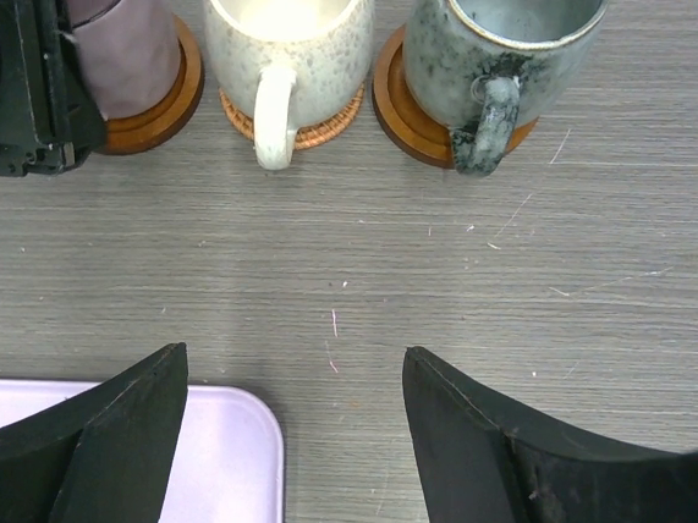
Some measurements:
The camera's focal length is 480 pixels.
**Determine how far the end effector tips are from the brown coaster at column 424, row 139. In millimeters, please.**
206 millimeters

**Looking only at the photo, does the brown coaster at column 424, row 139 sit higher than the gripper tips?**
yes

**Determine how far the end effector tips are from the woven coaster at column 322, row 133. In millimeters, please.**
201 millimeters

